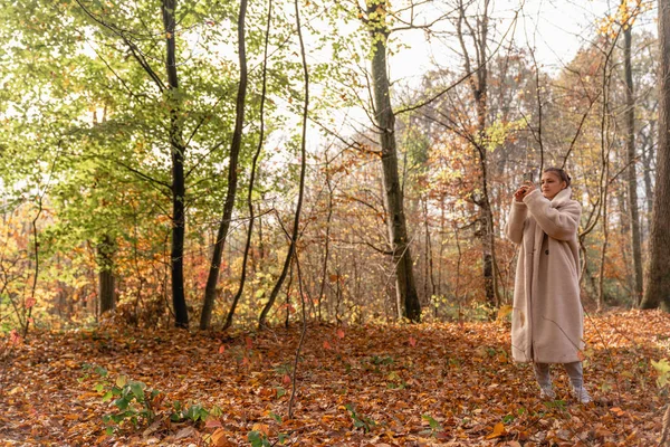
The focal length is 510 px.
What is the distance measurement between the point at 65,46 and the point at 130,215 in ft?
10.00

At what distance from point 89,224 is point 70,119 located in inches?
77.6

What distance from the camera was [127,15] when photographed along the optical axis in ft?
28.0

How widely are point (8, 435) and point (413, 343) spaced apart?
456 cm

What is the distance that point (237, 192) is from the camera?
997cm

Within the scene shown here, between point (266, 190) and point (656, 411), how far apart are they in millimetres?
7713

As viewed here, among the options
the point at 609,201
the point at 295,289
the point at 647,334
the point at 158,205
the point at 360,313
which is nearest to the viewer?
the point at 647,334

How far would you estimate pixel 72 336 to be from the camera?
8.10 metres

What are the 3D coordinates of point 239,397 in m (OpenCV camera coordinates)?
(-0.92, 1.68, 4.91)

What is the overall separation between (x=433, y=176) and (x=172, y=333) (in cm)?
950

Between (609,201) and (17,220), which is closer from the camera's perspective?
(17,220)

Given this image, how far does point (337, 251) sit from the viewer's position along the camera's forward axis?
47.5ft

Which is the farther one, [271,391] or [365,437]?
[271,391]

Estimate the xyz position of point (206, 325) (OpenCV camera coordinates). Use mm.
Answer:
(-2237, 1772, 8812)

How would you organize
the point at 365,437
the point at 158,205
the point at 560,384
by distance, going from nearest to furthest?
the point at 365,437
the point at 560,384
the point at 158,205

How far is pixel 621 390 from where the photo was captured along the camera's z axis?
4285mm

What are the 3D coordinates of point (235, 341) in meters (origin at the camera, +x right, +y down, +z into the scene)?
(-1.57, 1.85, 7.97)

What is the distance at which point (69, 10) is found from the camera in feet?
25.2

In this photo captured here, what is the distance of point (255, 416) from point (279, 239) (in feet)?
35.0

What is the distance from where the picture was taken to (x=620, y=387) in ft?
14.4

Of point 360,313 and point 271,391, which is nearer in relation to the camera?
point 271,391

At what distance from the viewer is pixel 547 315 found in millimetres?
3881

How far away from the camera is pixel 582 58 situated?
15602 millimetres
